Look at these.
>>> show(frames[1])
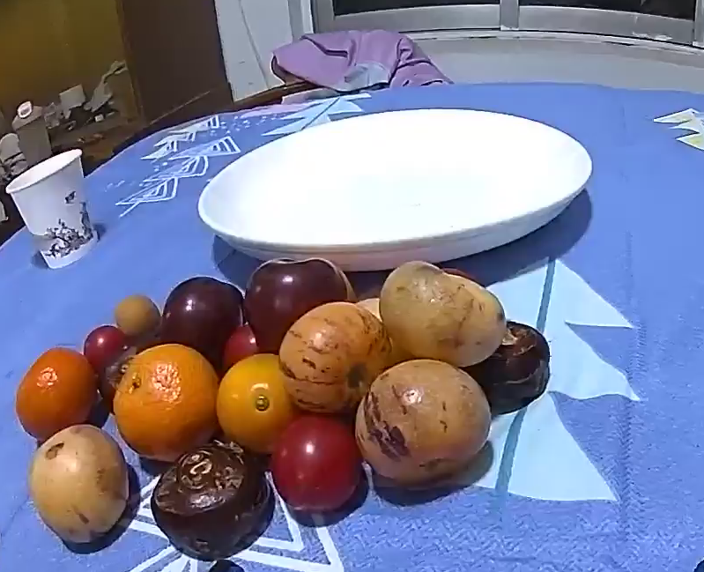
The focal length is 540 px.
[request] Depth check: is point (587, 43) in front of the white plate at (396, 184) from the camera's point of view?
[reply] No
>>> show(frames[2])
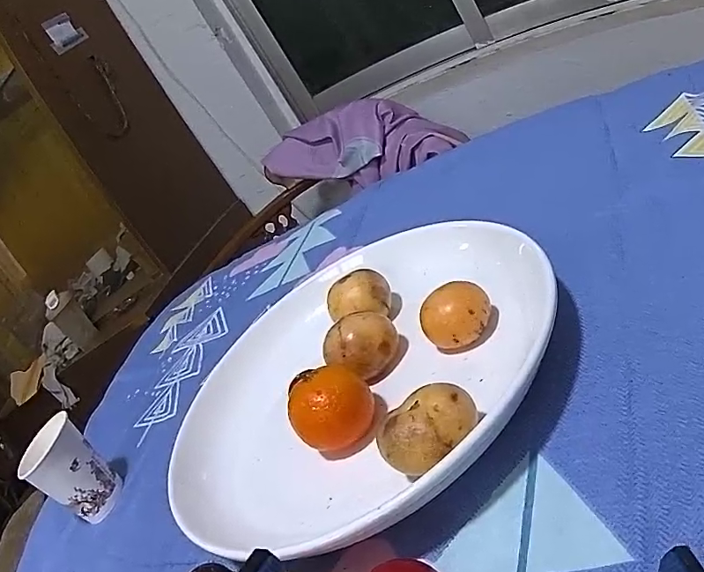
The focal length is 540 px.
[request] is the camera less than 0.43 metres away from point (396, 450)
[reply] Yes
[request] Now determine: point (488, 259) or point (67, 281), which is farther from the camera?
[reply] Point (67, 281)
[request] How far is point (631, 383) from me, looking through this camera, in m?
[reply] Around 0.216 metres
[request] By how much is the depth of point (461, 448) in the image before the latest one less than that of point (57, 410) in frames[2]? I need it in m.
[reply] 1.317 metres
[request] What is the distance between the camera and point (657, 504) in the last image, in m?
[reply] Around 0.163 metres
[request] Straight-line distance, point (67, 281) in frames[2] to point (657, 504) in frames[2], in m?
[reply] Around 1.981 metres
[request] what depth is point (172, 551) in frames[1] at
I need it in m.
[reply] Around 0.174 metres
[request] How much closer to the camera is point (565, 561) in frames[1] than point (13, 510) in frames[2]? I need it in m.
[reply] 1.580 metres
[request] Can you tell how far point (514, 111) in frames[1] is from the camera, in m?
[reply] Around 0.533 metres
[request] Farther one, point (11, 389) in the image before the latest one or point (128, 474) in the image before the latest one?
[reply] Point (11, 389) in the image before the latest one
